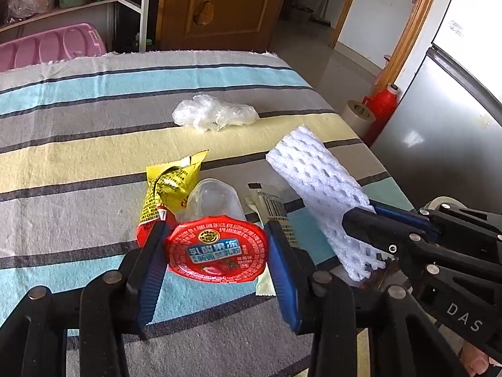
Operator: Compared with 4.1 centimeters, is the plastic bag at pixel (205,112) narrower? Return JSON.
Robot: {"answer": true}
Operator: The plastic bag at pixel (205,112) is where the red foil lid needs to go. Does it have to move closer to the camera or farther from the camera? Return JSON.
Robot: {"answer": "farther"}
Operator: With respect to the plastic bag at pixel (205,112), does the red foil lid appear down or up in the frame? Return JSON.
Robot: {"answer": "down"}
